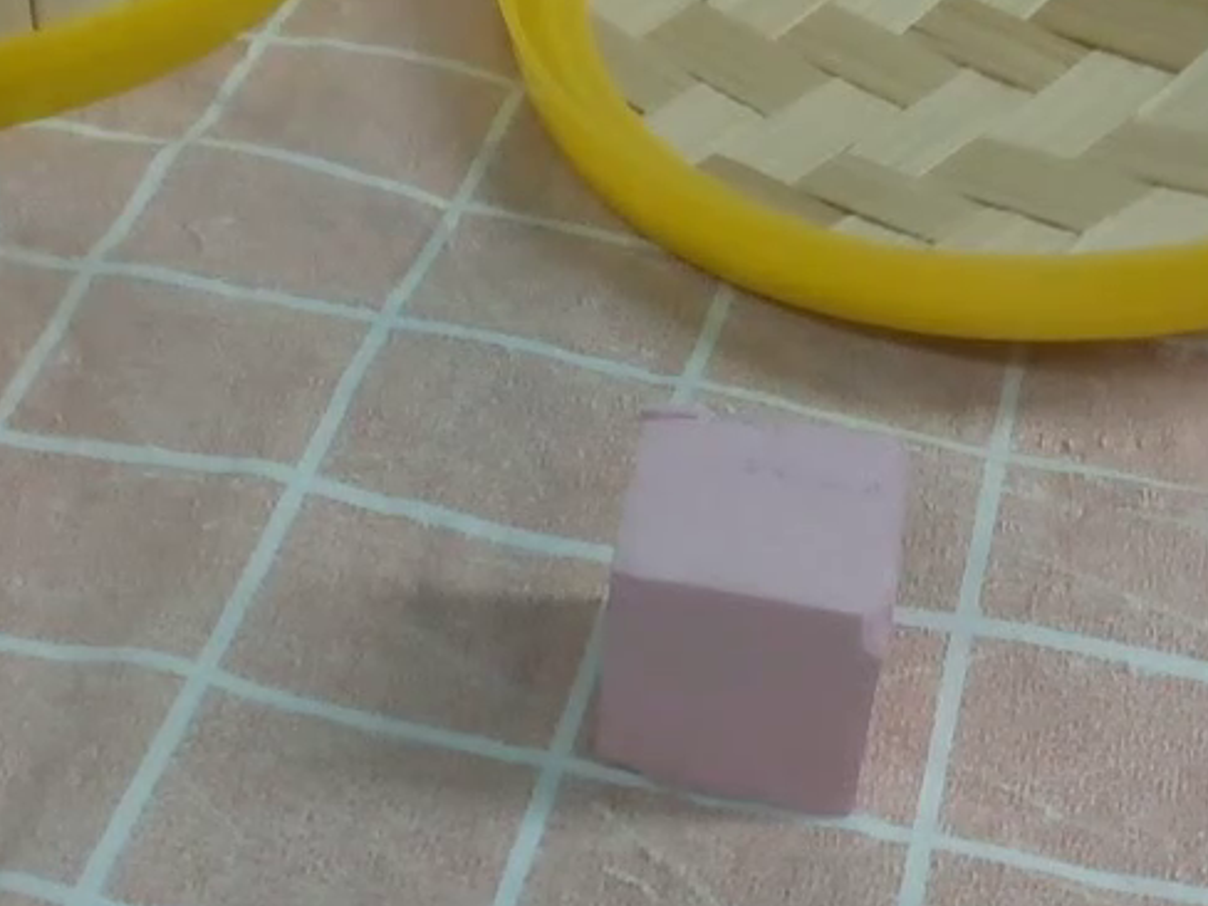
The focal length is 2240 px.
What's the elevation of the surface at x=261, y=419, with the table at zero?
approximately 0.0 centimetres

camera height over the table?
approximately 20.8 centimetres

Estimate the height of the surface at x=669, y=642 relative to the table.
approximately 2.3 centimetres

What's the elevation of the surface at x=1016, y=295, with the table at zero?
approximately 1.7 centimetres

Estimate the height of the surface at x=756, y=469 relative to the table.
approximately 3.3 centimetres

